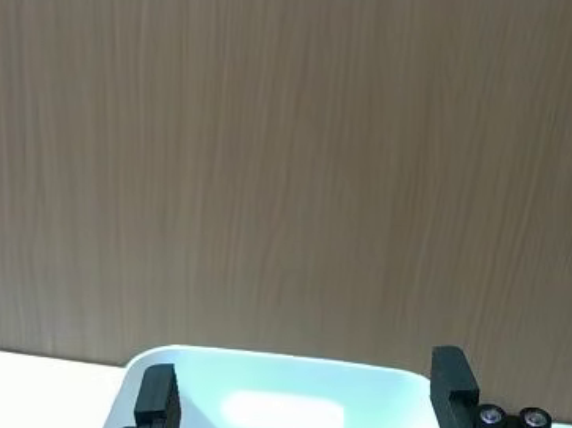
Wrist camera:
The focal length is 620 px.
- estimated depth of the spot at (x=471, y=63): 16.0 in
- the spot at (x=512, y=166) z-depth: 17.1 in
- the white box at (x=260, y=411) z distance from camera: 15.9 in
